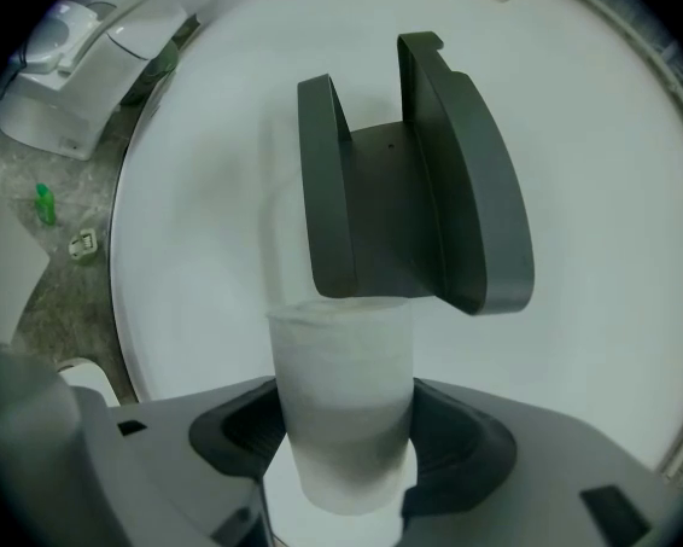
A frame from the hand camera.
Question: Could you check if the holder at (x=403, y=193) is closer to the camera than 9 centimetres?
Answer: nope

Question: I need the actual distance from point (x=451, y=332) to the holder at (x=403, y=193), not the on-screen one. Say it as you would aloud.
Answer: thirteen centimetres

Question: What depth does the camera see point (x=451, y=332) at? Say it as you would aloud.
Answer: fourteen centimetres

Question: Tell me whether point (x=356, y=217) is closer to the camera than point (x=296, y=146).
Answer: yep

